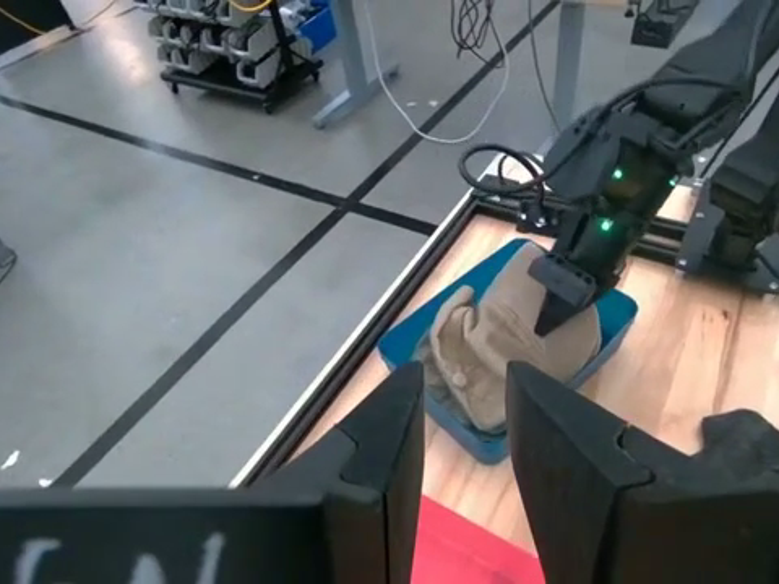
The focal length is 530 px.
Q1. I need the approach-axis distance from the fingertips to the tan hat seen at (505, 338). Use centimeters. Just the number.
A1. 37.8

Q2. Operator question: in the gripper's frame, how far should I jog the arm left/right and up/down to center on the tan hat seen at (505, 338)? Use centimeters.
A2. 7.3 right and 16.1 down

